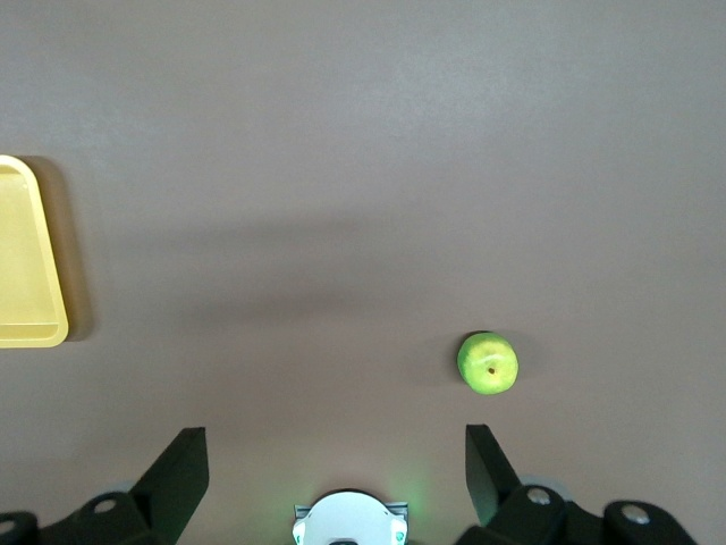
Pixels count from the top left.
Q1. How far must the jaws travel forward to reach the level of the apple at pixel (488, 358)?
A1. 40.2 cm

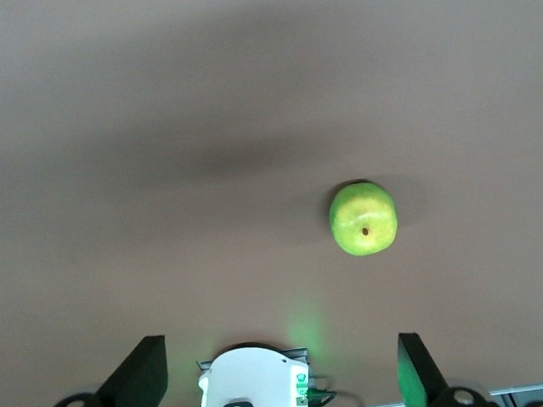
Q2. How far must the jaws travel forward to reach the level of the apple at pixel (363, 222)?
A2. 27.0 cm

